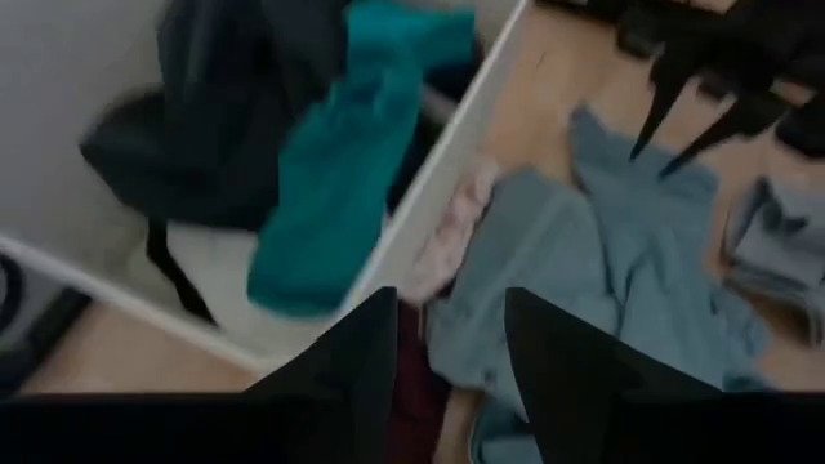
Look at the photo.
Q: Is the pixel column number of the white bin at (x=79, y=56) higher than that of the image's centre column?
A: no
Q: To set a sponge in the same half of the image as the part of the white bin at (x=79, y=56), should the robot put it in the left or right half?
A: left
